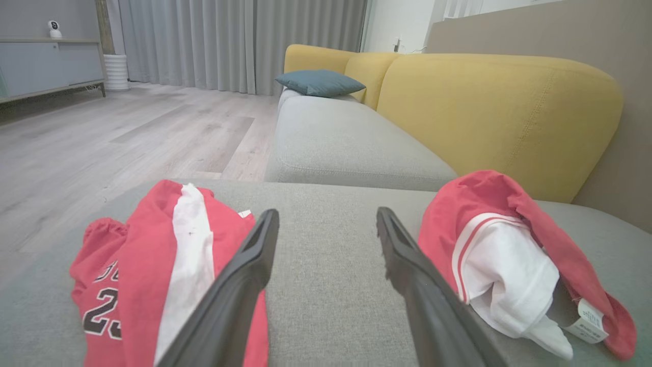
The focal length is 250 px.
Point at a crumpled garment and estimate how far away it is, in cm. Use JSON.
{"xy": [499, 255], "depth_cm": 22.4}
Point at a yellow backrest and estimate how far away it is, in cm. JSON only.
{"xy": [499, 112], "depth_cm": 65.2}
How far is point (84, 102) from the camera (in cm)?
205.5
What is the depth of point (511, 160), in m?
0.633
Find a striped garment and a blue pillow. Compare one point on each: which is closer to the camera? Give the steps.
Striped garment: pixel (148, 255), depth: about 19.6 cm
Blue pillow: pixel (318, 82), depth: about 160.0 cm
Comparison: 19.6 < 160.0
Answer: striped garment
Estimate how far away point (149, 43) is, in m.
3.033
